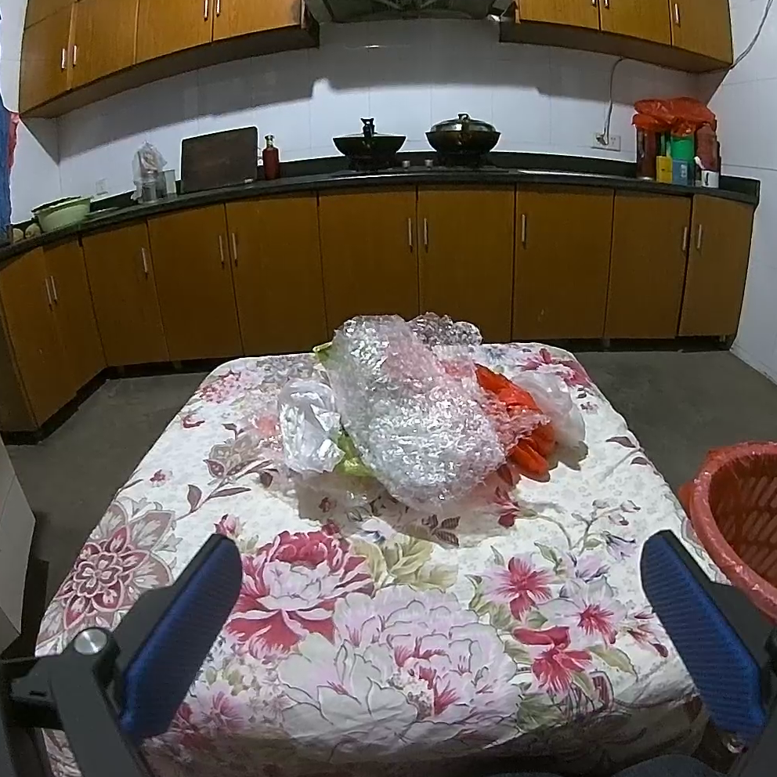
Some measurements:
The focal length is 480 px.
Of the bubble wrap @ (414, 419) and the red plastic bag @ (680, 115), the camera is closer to the bubble wrap.
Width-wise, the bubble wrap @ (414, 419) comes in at 11.8cm.
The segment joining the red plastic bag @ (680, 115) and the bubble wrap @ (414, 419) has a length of 236.9cm.
